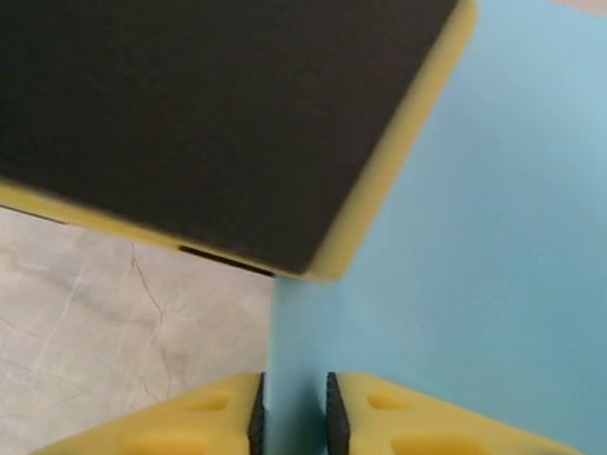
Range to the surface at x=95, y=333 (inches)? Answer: 4.8
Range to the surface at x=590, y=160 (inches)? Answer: 5.9
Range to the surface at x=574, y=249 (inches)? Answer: 5.4
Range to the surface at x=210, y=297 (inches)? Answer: 5.0
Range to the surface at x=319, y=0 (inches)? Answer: 1.7
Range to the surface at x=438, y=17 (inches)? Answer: 2.2
